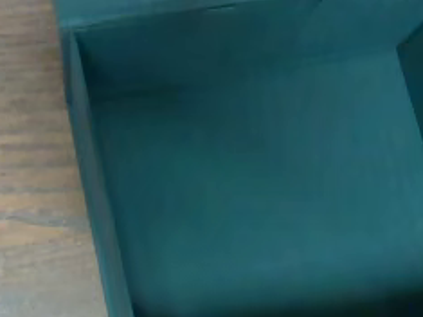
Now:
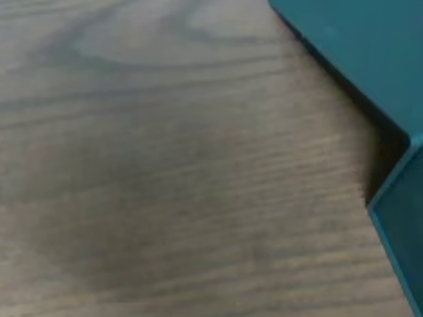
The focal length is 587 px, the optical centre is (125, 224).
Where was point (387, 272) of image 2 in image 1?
[70, 161]
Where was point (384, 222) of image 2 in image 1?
[70, 106]
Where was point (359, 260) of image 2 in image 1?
[41, 145]
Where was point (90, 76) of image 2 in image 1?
out of view
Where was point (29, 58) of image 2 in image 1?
out of view
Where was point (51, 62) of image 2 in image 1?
out of view
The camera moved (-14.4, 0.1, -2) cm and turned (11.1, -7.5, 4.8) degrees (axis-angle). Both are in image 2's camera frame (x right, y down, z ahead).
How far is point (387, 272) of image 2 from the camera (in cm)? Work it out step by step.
In image 1: (70, 161)
Lens distortion: small
Corrected for the turn = (70, 161) rotated by (-11.1, 7.5, -4.8) degrees = (147, 277)
Parallax in x = 147 - 387 = -240 px
Pixels from centre = 147 - 125 = 22 px
Depth = (focal length * move right - pixels from centre * move ahead) / parallax = (587 * (-14.4) - 22 * (-2)) / (-240) = (-8452.8 - (-44)) / (-240) = -8408.8 / (-240) = 35.0 cm
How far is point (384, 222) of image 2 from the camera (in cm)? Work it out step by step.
In image 1: (70, 106)
Lens distortion: small
Corrected for the turn = (70, 106) rotated by (-11.1, 7.5, -4.8) degrees = (143, 223)
Parallax in x = 143 - 384 = -241 px
Pixels from centre = 143 - 125 = 18 px
Depth = (focal length * move right - pixels from centre * move ahead) / parallax = (587 * (-14.4) - 18 * (-2)) / (-241) = (-8452.8 - (-36)) / (-241) = -8416.8 / (-241) = 34.9 cm
